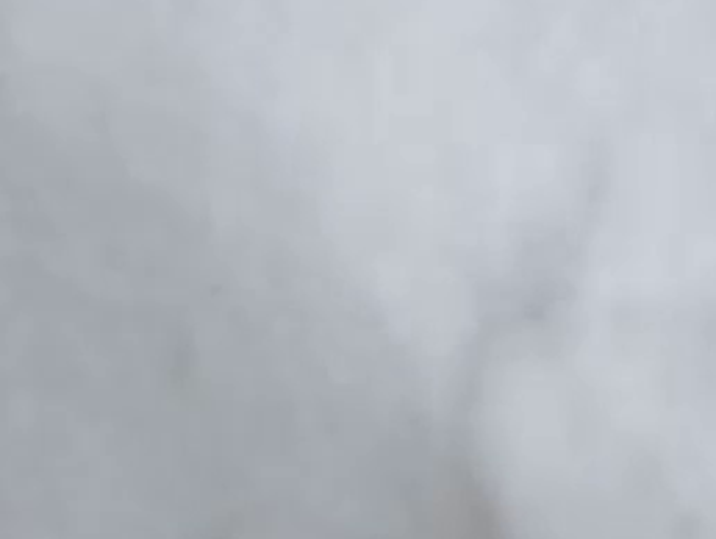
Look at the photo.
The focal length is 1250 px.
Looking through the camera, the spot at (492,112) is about 118 mm away.
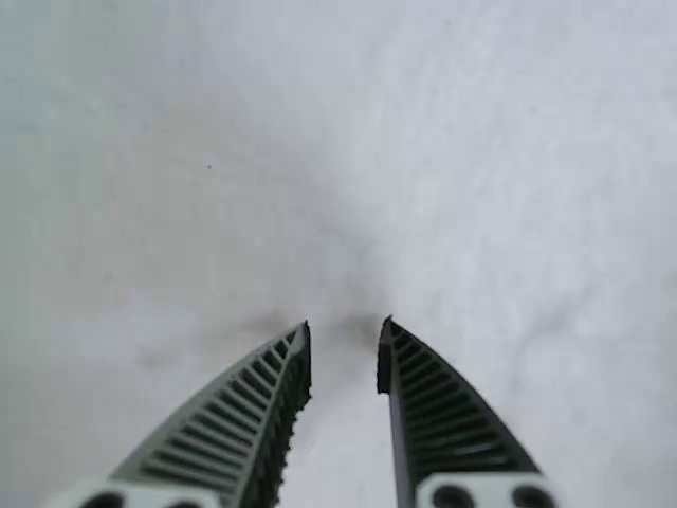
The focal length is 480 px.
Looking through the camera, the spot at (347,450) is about 134 mm away.
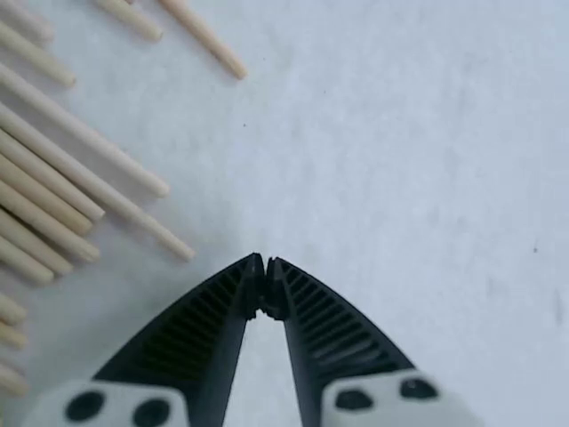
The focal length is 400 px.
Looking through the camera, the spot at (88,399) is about 77 mm away.
